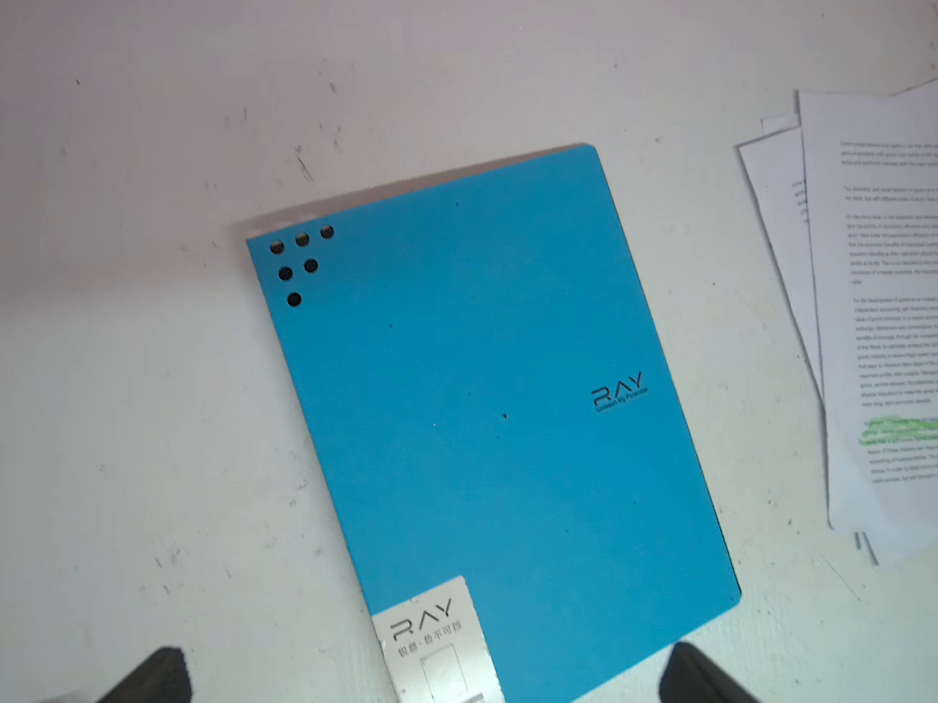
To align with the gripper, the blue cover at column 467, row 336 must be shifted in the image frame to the left.
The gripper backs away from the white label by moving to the left.
